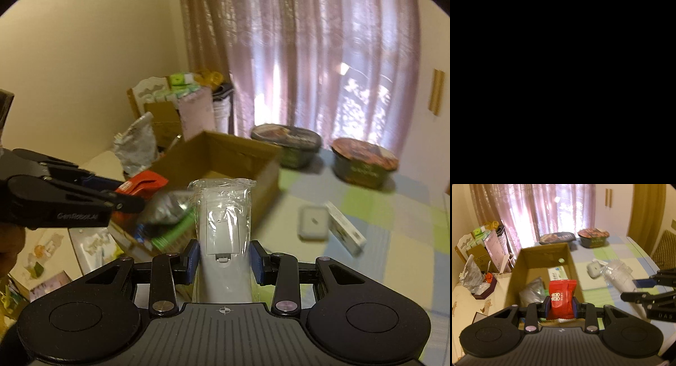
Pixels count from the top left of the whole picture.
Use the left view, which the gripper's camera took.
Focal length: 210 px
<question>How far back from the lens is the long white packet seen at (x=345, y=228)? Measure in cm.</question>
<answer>Approximately 35.5 centimeters.</answer>
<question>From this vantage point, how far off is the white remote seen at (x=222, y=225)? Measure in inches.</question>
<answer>It's 5.3 inches away.</answer>
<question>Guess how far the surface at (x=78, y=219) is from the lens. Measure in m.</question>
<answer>Close to 0.113 meters.</answer>
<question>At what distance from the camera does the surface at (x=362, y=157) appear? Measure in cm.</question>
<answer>Close to 44.2 centimeters.</answer>
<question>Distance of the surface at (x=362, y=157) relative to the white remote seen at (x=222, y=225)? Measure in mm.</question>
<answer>Best guess: 485 millimeters.</answer>
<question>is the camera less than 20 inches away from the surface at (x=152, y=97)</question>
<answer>No</answer>
